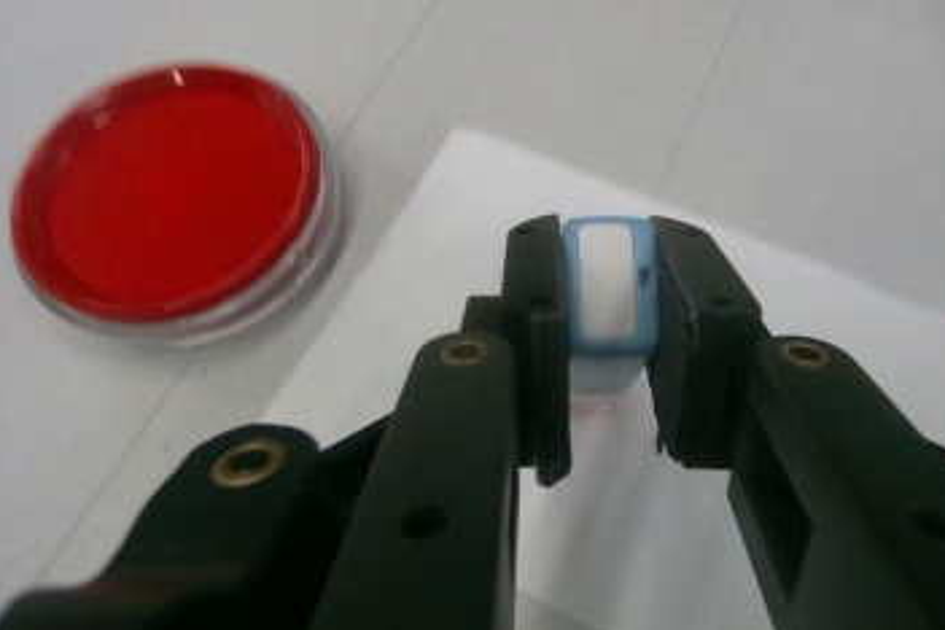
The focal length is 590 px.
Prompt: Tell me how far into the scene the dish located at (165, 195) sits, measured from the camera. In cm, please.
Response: 15.0 centimeters

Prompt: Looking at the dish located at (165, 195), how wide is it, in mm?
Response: 74 millimeters

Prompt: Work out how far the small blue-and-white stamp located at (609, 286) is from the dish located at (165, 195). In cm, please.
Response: 12.3 centimeters

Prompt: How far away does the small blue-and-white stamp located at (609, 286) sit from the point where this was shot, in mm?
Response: 104 millimeters

